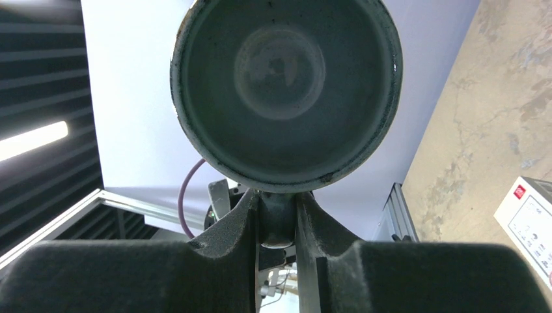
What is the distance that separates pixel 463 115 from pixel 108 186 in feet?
3.517

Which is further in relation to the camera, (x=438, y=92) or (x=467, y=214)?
(x=438, y=92)

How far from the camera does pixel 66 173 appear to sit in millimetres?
2337

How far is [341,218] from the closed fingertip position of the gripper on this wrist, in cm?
73.9

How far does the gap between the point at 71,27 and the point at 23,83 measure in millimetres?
532

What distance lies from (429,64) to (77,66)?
2.500 meters

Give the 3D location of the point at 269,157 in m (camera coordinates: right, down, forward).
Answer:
(-0.005, -0.002, 0.119)

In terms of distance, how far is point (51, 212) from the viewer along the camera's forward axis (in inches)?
89.65

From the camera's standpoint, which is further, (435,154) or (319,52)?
(435,154)

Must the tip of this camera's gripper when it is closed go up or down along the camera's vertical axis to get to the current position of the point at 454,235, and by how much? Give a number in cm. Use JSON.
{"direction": "down", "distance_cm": 10.2}

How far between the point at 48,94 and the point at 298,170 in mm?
2566

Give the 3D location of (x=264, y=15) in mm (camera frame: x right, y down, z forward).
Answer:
(-6, -56, 109)

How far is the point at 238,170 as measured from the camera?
0.352 feet

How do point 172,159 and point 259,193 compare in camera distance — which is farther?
point 172,159

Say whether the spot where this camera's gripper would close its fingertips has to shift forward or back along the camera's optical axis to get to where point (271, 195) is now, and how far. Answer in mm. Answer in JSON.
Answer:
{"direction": "back", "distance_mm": 29}

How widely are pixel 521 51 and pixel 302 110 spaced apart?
426 mm

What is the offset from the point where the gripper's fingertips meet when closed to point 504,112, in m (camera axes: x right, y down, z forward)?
(0.311, -0.083, 0.238)

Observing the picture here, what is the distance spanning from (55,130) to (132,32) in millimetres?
1547

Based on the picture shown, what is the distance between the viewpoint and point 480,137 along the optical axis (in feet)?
1.412

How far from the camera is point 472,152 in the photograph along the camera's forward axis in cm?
44.5

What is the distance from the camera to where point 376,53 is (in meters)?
0.103

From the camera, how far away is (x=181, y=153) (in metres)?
0.860

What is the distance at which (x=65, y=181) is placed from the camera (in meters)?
2.345

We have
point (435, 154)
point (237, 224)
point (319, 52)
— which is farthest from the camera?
point (435, 154)

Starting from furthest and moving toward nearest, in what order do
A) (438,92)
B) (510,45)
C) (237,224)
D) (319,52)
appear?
(438,92), (510,45), (319,52), (237,224)

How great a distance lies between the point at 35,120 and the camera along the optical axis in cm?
198.3

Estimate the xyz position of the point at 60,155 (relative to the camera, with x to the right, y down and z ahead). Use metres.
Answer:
(-1.780, -0.046, 2.255)
